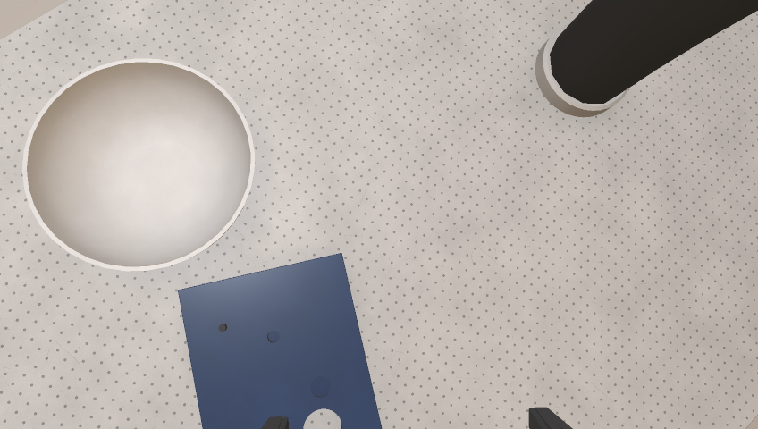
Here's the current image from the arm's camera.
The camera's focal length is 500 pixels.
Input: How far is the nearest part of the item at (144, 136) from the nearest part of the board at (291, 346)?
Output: 2.9 cm
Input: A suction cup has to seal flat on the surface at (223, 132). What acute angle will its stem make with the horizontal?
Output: 43°
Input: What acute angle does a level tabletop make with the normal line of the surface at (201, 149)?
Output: 80°
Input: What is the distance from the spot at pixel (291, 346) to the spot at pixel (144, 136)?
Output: 21.5 cm
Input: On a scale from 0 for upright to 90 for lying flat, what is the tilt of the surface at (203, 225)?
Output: 48°
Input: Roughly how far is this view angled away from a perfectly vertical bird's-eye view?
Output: 13°
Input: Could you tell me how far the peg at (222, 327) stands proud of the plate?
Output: 0.7 cm
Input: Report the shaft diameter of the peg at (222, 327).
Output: 0.6 cm
